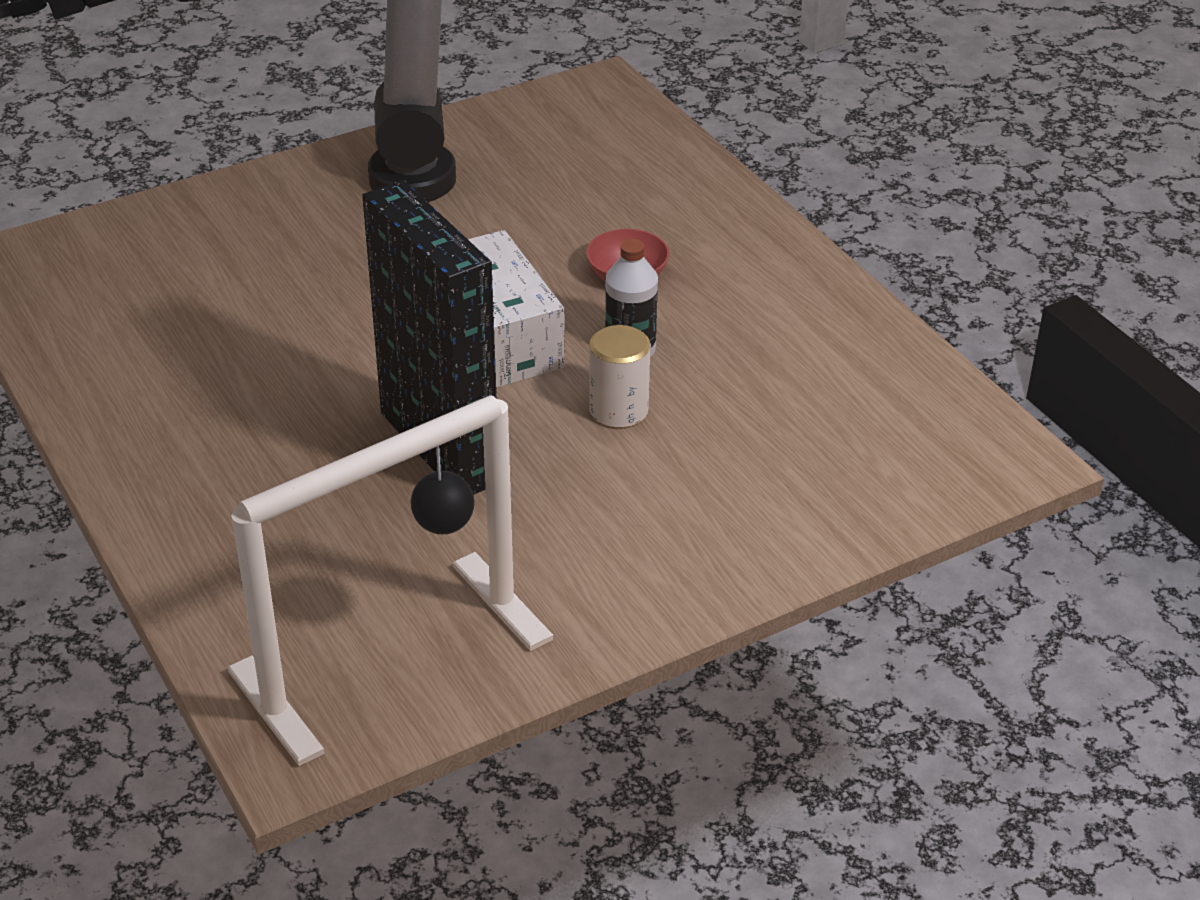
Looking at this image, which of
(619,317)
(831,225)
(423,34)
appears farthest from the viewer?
(831,225)

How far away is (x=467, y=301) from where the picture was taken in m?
2.170

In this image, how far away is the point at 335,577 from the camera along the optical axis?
224.8cm

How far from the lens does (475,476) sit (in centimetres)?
233.8

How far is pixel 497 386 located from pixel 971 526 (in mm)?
621

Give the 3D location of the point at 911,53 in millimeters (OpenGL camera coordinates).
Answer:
(792, 1008, -5016)

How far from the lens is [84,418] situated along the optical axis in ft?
8.064

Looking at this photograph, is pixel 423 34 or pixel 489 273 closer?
pixel 489 273

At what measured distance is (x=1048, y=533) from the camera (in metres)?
3.673

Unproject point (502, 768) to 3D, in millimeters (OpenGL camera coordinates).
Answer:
(-160, -523, -3239)

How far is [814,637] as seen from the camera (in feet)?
11.376

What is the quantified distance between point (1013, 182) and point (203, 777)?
7.849ft

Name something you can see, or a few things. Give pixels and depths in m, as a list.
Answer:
- can (619, 376): 2.392 m
- ball (442, 503): 2.031 m

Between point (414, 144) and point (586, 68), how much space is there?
1.499 feet

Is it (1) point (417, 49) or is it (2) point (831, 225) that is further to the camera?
(2) point (831, 225)

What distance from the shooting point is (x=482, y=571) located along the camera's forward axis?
2.240 metres

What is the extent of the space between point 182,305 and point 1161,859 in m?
1.733

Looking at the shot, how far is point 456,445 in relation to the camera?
2294 mm
